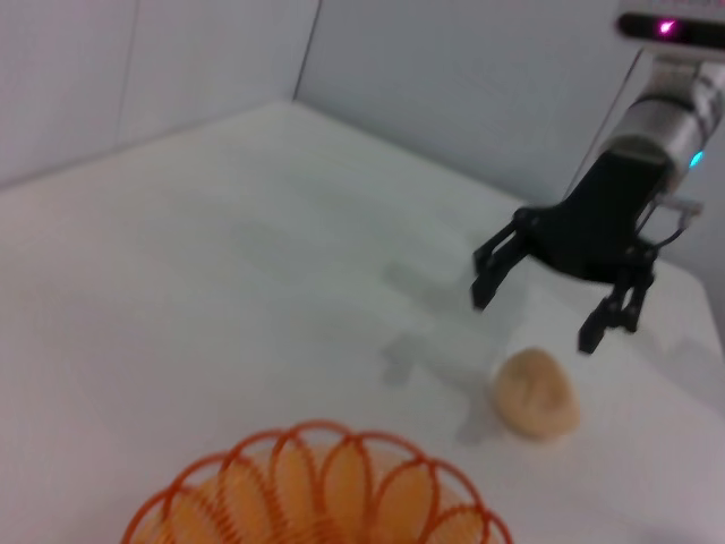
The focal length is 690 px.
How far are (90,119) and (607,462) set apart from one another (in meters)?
0.473

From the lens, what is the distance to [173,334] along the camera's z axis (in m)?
0.435

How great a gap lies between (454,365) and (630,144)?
0.195m

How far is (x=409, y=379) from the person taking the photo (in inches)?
18.96

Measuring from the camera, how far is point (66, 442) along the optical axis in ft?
1.109

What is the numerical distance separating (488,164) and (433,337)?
0.435 meters

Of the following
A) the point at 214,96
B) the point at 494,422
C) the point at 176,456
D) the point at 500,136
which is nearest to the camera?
the point at 176,456

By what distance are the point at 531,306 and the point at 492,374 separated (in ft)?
0.481

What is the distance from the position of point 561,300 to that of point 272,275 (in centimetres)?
30.6

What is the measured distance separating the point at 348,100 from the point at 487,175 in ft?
0.698

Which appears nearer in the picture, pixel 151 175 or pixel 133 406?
pixel 133 406

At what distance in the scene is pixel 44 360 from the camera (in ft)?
1.242

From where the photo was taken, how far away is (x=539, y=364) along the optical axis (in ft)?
1.604

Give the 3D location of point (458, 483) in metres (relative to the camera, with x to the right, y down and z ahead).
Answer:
(0.061, 0.123, 0.409)

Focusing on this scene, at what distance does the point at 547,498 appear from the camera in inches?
16.79

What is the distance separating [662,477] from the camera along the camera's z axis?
19.16 inches

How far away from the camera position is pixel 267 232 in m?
0.593

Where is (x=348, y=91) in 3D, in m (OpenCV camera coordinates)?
(-0.009, -0.247, 0.929)

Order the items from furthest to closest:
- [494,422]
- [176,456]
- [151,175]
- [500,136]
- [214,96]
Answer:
1. [500,136]
2. [214,96]
3. [151,175]
4. [494,422]
5. [176,456]

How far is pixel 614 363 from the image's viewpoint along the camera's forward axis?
60.7cm

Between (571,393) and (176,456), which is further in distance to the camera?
(571,393)

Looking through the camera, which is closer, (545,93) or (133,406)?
(133,406)

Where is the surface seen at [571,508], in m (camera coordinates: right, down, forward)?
(0.132, 0.143, 0.426)
